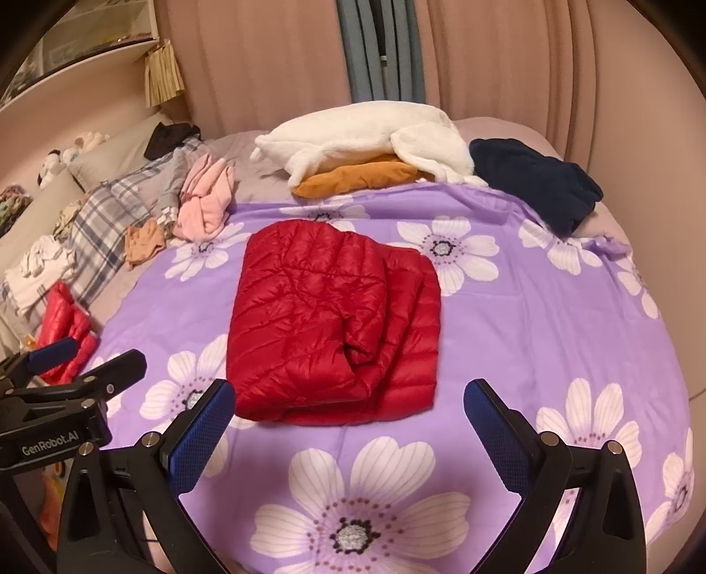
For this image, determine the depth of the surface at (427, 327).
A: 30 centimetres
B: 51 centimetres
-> A: 30 centimetres
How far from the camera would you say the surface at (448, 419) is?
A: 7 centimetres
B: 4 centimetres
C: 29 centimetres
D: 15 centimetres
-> C: 29 centimetres
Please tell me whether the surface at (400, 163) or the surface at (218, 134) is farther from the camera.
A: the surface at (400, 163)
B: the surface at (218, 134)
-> B: the surface at (218, 134)
